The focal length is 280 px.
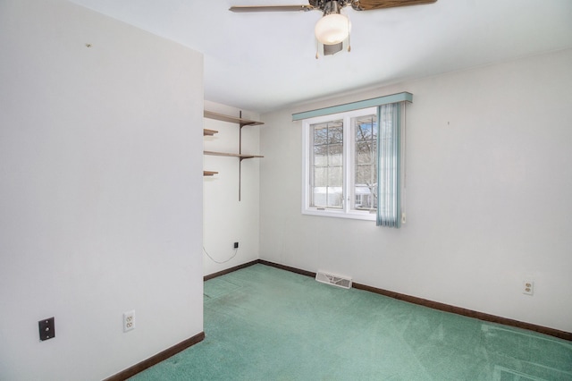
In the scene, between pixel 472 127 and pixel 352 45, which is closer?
pixel 352 45

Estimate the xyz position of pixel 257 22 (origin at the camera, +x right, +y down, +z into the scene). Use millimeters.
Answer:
(-188, -1119, 1852)

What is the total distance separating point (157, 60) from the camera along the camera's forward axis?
80.1 inches

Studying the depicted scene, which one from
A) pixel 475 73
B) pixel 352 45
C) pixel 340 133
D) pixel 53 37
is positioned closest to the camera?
pixel 53 37

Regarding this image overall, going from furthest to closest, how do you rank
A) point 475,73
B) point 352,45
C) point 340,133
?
point 340,133 > point 475,73 > point 352,45

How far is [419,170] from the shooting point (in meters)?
2.91

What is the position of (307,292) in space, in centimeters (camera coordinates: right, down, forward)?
(25, 118, 321)

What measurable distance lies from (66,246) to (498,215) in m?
3.30

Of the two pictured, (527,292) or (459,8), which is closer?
(459,8)

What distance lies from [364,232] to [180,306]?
2137 millimetres

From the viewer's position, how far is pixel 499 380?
69.9 inches

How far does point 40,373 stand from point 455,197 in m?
3.36

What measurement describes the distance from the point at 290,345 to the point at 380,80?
2.68 meters

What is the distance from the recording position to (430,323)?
8.20ft

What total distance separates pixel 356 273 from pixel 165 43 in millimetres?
3037

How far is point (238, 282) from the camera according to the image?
3561 mm

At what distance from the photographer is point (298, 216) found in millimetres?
3955

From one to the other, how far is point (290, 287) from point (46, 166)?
264cm

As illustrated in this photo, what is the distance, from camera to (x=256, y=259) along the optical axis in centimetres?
441

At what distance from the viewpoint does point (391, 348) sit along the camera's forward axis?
213 cm

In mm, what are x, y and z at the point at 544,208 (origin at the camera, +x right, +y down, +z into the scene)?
(2142, 152, 2297)

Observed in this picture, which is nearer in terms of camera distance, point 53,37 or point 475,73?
point 53,37

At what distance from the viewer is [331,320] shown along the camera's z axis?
257 cm
